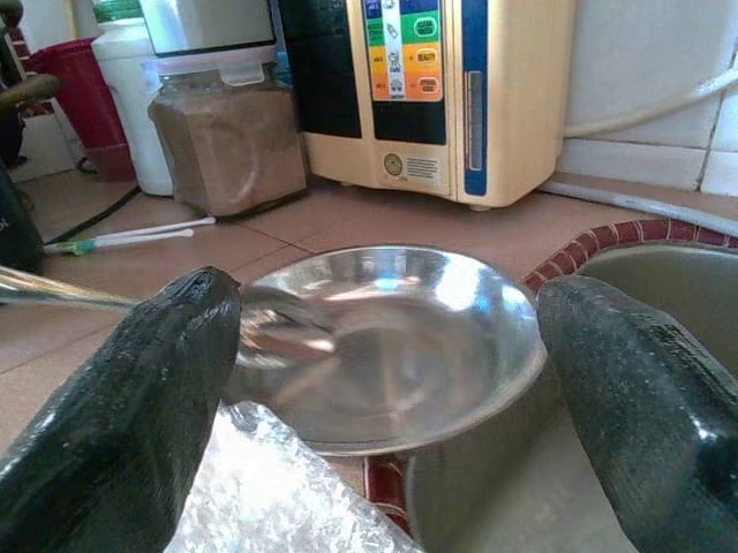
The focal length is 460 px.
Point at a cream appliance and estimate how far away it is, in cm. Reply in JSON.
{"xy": [445, 82], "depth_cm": 32.4}
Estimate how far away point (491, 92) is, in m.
0.308
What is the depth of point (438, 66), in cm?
32.3
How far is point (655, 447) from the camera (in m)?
0.064
